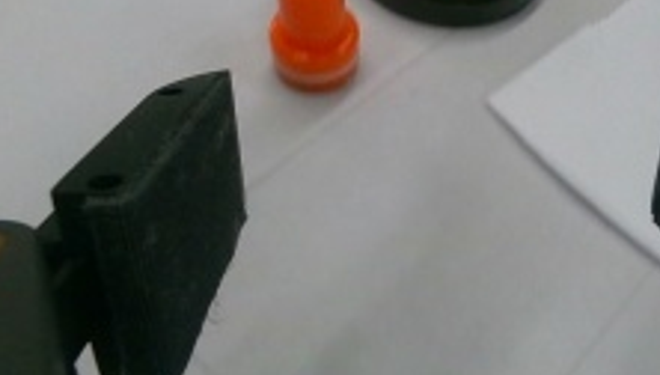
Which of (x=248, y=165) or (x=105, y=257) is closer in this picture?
(x=105, y=257)

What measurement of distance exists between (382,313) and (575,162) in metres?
0.071

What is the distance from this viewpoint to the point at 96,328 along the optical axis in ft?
0.271

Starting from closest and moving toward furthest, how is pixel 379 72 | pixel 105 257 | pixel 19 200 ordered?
pixel 105 257 < pixel 19 200 < pixel 379 72

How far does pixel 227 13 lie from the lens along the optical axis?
20.9cm

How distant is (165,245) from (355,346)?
0.257 feet

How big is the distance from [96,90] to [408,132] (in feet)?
0.296

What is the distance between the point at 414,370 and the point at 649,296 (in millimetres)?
64

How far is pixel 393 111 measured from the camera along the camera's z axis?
18.7 cm

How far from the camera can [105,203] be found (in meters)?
0.076

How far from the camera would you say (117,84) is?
194mm

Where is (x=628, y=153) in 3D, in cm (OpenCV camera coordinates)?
(8.7, -1.0, 17.8)

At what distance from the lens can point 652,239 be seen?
0.164 metres

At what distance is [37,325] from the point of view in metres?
0.065

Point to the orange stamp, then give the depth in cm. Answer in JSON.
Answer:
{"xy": [313, 19], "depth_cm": 17.4}

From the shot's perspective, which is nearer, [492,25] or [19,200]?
[19,200]

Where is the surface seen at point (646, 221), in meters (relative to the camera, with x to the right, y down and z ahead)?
(0.086, 0.009, 0.167)

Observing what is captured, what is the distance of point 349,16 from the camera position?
18.5 cm
